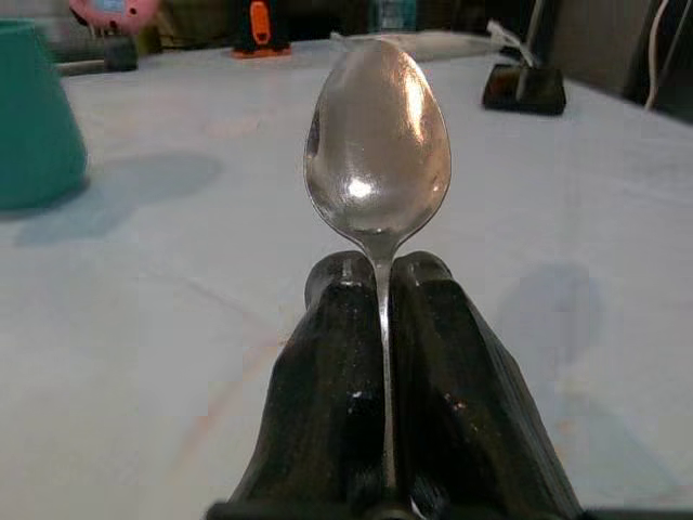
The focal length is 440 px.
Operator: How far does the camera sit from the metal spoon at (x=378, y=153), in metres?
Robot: 0.115
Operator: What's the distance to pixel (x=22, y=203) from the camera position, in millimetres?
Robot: 260
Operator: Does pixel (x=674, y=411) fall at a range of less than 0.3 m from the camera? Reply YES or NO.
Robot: YES
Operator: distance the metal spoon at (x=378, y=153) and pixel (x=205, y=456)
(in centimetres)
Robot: 10.9
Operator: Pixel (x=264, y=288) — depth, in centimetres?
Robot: 20.6
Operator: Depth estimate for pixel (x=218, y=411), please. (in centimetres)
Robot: 15.3
